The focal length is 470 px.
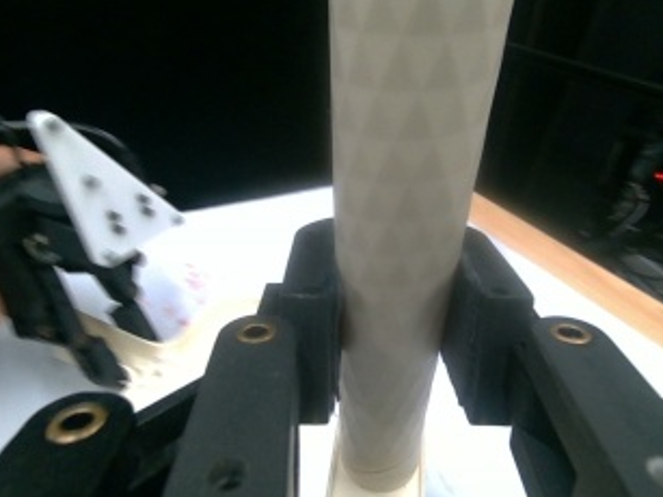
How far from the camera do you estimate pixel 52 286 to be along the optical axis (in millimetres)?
264

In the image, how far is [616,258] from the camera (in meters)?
1.698

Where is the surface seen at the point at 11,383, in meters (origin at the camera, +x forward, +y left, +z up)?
(0.298, 0.199, -0.084)

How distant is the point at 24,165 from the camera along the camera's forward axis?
25.3cm

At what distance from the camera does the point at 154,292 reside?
380mm

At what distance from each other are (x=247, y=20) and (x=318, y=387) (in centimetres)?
69.7

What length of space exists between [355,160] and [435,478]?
0.246 metres

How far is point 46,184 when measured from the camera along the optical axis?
24.1 centimetres

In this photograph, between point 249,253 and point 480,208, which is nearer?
point 249,253

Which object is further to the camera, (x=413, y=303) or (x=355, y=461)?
(x=355, y=461)

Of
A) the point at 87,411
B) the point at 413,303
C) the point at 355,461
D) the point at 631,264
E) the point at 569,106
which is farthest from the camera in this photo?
the point at 631,264

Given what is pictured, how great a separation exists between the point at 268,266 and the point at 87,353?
0.174 m

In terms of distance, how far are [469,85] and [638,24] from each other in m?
1.529

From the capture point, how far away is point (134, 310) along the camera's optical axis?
1.028 feet

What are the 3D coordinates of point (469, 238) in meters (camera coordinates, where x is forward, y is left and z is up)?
(0.097, -0.029, 0.002)

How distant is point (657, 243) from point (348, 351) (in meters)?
2.053

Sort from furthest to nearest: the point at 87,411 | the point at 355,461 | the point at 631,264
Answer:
the point at 631,264
the point at 355,461
the point at 87,411

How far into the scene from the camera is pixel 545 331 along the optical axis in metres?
0.072

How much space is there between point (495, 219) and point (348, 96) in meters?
0.539

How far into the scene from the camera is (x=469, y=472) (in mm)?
269

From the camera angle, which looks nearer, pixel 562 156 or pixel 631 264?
pixel 562 156

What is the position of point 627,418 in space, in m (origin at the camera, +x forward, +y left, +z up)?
(0.054, -0.035, -0.020)

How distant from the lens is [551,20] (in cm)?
124.2
